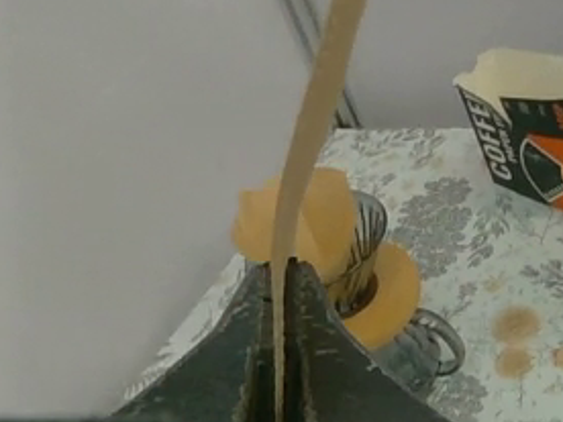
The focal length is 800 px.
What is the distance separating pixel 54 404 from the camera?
73.8cm

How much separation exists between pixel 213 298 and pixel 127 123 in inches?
8.19

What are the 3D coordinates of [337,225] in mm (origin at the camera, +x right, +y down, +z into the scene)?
(39, 10, 563)

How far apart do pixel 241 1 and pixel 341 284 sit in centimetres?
46.3

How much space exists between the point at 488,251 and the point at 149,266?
336 mm

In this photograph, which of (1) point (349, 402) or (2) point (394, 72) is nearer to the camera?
(1) point (349, 402)

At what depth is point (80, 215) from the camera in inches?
29.68

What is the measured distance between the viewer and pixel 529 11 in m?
0.837

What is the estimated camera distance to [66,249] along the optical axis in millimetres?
741

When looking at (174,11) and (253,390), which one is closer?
(253,390)

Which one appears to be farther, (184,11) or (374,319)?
(184,11)

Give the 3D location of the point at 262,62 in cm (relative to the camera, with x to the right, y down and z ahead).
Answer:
(-2.3, -17.7, 94.6)

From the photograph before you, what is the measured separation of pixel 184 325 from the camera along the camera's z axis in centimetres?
84.1

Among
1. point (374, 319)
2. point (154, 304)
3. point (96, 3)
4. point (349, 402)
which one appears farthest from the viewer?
point (154, 304)

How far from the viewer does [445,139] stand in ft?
2.989

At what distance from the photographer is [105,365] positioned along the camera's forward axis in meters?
0.782

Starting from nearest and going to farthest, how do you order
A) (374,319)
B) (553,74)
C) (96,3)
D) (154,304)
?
(374,319) < (553,74) < (96,3) < (154,304)

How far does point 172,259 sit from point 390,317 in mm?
331

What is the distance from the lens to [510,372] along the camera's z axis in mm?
626

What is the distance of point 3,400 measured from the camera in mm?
698

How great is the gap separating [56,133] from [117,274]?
0.501ft

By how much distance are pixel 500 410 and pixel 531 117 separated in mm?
254

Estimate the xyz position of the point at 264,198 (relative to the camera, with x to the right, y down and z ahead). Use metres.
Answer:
(-0.013, -0.010, 0.608)
